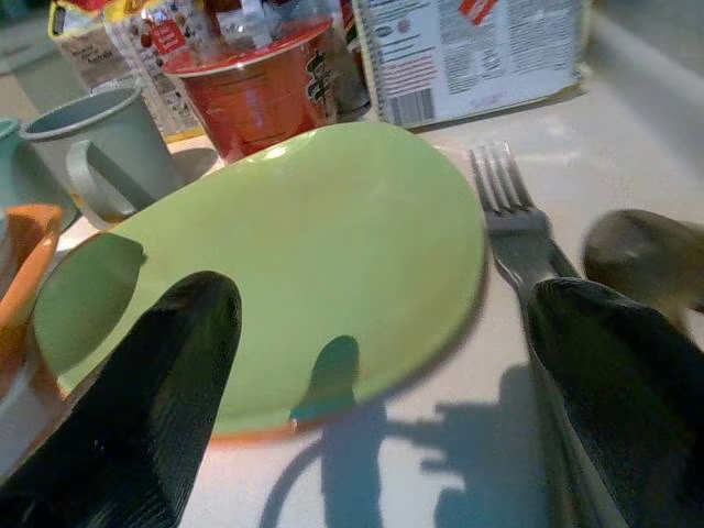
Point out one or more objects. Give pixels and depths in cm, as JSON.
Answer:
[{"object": "spoon", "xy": [644, 254], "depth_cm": 17.8}, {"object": "fork", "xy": [512, 215], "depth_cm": 21.2}]

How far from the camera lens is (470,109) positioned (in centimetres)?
31.1

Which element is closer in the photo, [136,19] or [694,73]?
[694,73]

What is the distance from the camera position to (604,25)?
0.983 feet

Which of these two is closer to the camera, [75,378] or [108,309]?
[75,378]

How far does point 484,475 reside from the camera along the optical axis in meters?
0.132

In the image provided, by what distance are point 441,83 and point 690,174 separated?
0.517 feet

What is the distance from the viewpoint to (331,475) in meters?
0.143

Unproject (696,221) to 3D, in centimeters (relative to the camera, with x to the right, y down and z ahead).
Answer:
(14.6, -1.6, 18.6)

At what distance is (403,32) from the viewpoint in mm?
283

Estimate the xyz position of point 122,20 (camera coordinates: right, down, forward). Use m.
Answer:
(-0.200, -0.209, 0.384)

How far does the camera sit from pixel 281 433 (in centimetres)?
15.7

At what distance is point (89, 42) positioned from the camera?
0.394 metres

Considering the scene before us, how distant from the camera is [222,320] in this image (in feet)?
0.298

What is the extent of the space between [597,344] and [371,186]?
19.0 cm

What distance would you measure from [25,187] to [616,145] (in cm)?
39.0

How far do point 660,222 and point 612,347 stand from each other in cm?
15.2

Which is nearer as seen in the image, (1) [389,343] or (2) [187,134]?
(1) [389,343]
